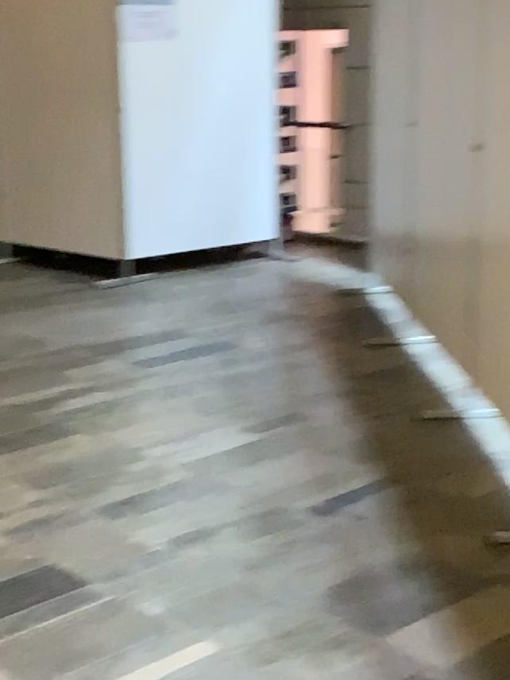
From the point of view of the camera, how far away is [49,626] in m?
3.25

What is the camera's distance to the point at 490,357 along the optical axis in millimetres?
4545

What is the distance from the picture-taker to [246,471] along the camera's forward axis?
4385mm

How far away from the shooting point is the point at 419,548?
375 cm

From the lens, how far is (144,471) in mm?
4382
